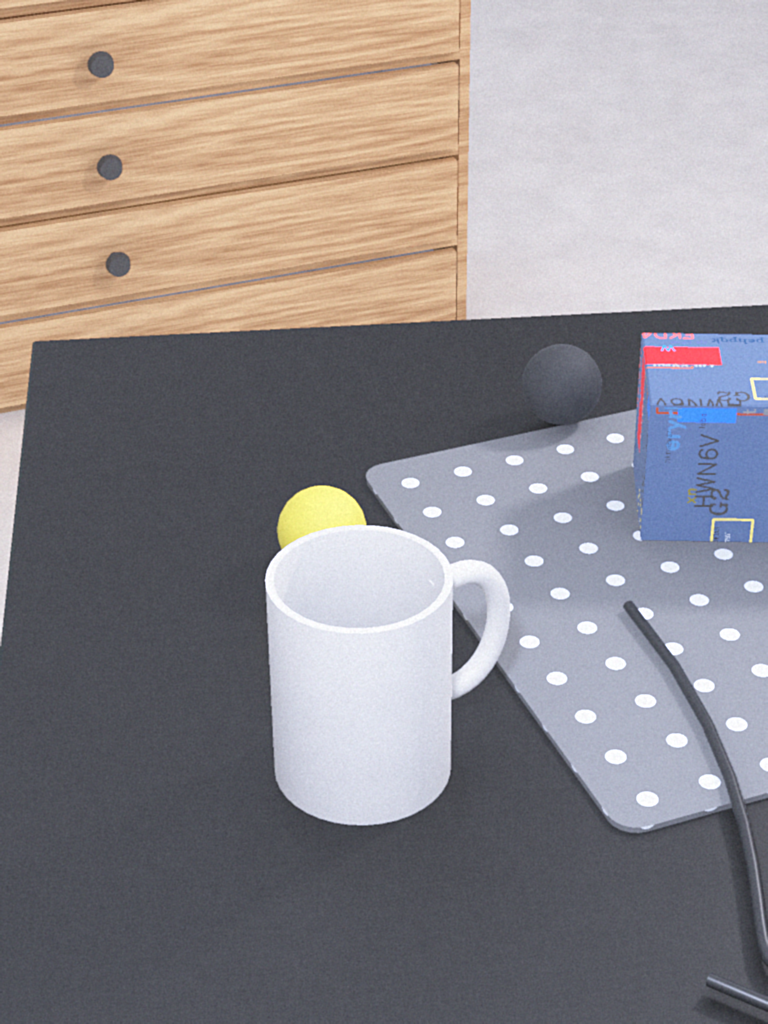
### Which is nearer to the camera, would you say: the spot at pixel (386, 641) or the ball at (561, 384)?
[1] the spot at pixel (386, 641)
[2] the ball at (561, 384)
1

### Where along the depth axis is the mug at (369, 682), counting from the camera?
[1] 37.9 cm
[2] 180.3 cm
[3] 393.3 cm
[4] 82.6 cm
4

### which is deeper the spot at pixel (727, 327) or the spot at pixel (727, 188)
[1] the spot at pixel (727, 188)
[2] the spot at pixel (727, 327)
1

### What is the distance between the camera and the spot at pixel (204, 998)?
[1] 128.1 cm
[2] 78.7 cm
2

